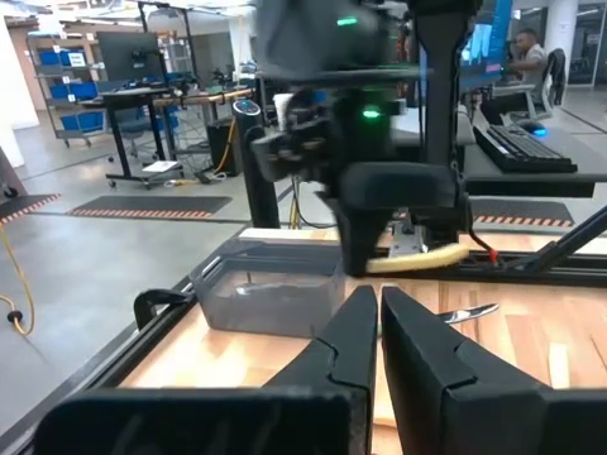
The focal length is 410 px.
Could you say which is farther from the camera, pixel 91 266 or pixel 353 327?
pixel 91 266

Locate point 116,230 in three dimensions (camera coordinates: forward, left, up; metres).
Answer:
(3.464, 1.502, -0.027)

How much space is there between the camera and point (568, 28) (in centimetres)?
472.6

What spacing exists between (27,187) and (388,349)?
230.72 inches

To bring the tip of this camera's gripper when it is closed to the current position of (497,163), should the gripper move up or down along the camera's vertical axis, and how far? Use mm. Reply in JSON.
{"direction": "up", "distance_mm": 176}

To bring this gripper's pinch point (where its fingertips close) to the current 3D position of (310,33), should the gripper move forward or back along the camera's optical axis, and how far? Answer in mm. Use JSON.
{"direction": "forward", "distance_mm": 134}

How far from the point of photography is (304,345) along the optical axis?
0.518 metres

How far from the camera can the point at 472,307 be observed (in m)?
0.547

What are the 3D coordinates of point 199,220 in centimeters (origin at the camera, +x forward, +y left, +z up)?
(350.4, 85.7, 5.7)

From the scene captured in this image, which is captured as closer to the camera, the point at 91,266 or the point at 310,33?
the point at 310,33

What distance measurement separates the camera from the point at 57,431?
38 millimetres

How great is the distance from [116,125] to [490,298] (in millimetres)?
4541

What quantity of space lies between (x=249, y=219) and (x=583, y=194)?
278.9cm

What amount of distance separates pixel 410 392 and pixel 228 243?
0.626 metres

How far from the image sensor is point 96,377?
0.487 meters

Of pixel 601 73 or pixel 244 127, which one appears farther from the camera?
pixel 601 73

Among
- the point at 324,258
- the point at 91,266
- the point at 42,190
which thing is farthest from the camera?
the point at 42,190

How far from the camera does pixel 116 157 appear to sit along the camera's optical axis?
5.549 m

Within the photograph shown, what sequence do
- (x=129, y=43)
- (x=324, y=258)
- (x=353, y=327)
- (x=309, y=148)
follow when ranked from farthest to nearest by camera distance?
1. (x=129, y=43)
2. (x=324, y=258)
3. (x=309, y=148)
4. (x=353, y=327)

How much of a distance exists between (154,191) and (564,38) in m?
5.159

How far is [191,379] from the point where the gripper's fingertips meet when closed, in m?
0.433

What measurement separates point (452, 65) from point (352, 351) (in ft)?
1.759

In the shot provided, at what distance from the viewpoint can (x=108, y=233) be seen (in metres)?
3.423

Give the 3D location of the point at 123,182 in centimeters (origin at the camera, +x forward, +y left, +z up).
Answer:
(484.7, 203.0, 50.8)

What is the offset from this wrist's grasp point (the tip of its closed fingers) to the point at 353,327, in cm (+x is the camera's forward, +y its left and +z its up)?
(-3.0, 1.1, 0.1)

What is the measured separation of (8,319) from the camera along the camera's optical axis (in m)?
2.362

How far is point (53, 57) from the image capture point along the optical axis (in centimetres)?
523.0
